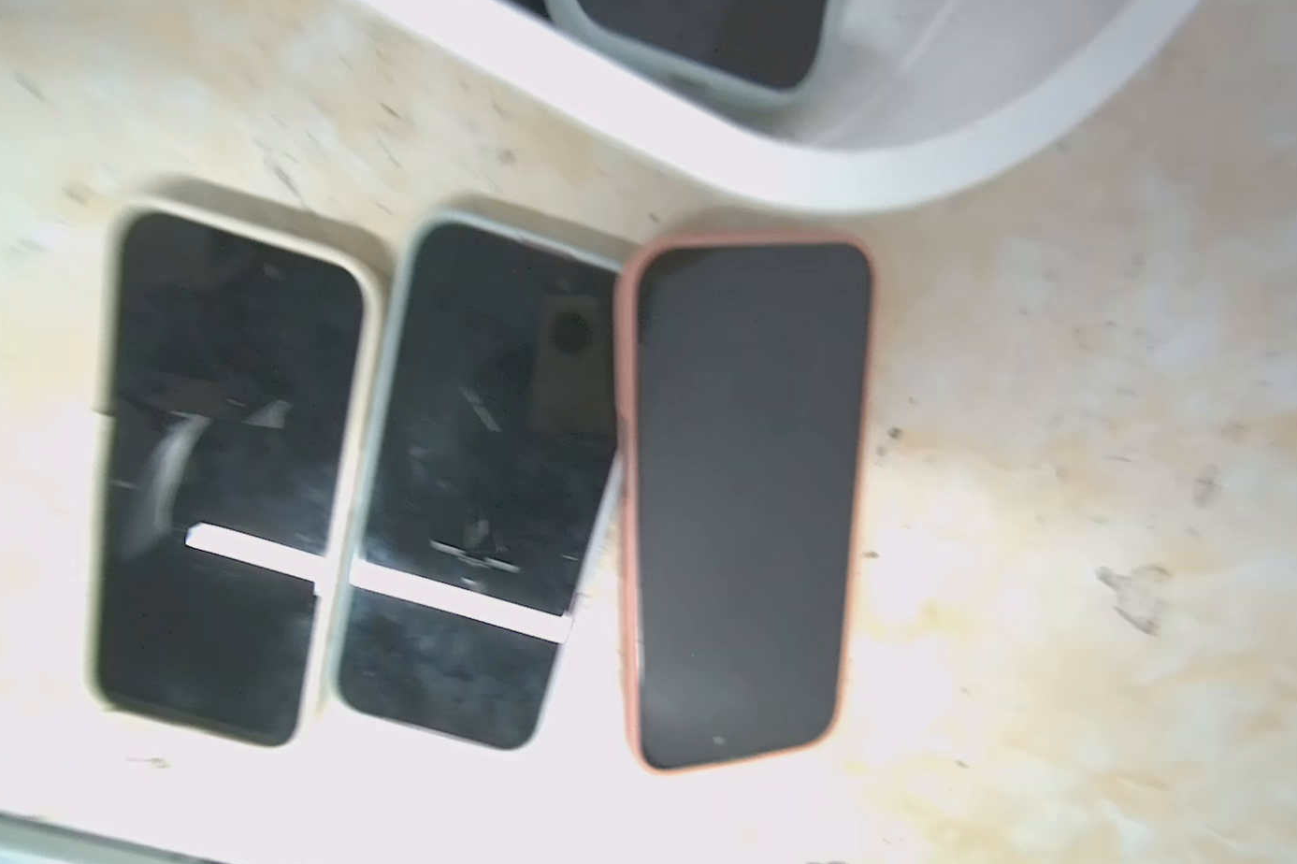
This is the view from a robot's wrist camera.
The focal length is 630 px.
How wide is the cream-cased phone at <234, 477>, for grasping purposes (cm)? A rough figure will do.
7 centimeters

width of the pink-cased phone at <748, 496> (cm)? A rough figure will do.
7 centimeters

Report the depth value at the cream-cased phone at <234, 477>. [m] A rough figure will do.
0.19 meters

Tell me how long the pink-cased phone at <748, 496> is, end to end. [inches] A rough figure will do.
6 inches

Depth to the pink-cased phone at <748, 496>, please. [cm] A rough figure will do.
19 centimeters

